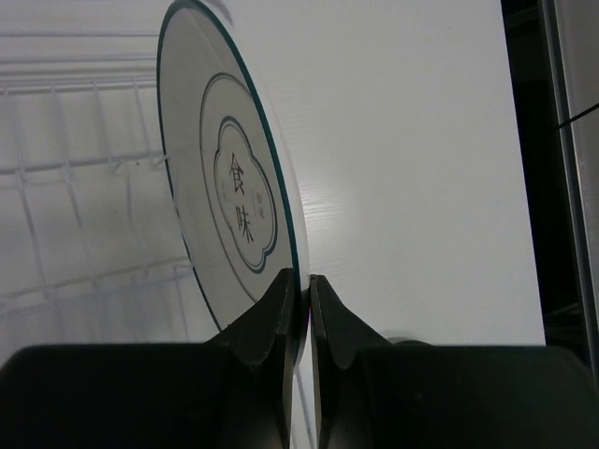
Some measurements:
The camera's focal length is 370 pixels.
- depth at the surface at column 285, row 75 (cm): 37.6
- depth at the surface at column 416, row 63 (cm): 43.6
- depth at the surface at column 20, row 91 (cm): 29.3
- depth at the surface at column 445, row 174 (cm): 44.9
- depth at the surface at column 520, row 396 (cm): 3.1
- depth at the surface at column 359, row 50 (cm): 40.8
